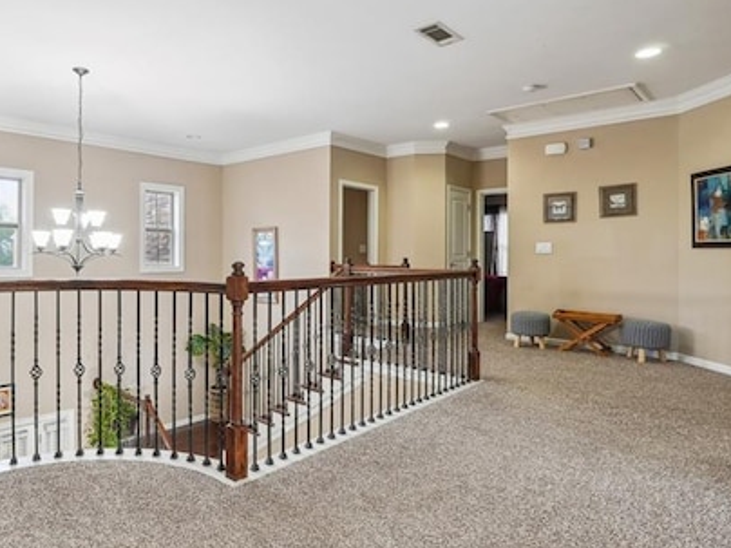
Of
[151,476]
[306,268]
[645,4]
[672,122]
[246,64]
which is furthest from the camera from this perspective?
[306,268]

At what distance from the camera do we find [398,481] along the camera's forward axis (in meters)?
2.65

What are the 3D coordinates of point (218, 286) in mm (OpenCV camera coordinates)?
(-767, 66, 2571)

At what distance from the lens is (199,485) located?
7.98 feet

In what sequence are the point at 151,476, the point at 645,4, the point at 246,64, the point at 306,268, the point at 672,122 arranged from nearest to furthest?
the point at 151,476 < the point at 645,4 < the point at 246,64 < the point at 672,122 < the point at 306,268

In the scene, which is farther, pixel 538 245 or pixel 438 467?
pixel 538 245

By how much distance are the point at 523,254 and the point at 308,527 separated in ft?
17.9

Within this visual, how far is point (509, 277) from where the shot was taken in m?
7.18

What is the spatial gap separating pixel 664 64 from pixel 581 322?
2.79 metres

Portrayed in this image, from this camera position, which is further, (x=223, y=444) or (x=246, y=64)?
(x=246, y=64)

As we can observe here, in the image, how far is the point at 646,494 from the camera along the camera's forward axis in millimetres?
2668

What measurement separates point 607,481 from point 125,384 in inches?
272

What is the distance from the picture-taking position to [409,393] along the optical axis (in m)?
4.67

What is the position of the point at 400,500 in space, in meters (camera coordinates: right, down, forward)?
(0.15, 1.05, 2.45)

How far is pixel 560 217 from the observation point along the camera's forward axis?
21.9ft

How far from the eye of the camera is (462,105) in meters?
5.98

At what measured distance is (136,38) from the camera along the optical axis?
3.78m

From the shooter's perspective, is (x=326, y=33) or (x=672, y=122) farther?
(x=672, y=122)

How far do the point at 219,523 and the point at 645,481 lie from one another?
2.10m

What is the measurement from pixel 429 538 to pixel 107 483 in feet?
4.99

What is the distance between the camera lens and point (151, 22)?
353cm

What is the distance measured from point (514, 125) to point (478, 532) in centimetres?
562

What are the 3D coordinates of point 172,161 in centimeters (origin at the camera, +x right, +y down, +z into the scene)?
(-301, -174, 764)
